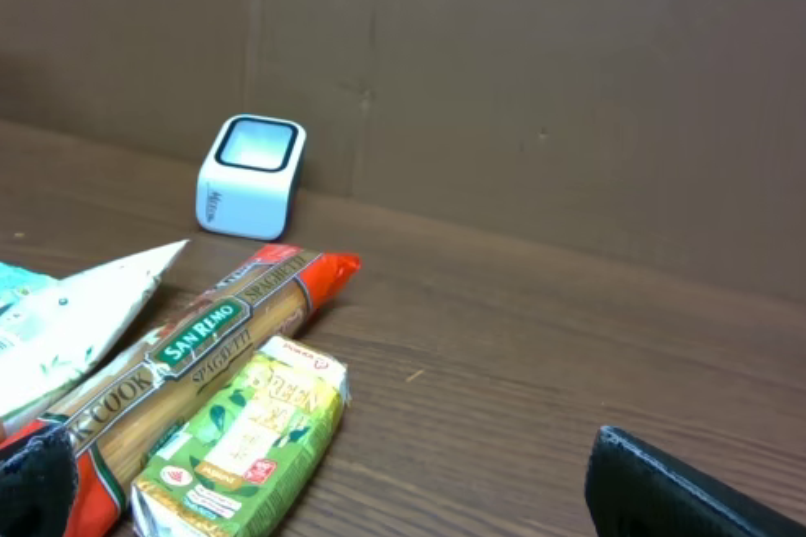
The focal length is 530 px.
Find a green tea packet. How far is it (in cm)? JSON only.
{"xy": [222, 480], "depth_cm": 24.7}
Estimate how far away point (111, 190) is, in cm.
58.6
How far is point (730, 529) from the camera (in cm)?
6.2
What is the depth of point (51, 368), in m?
0.293
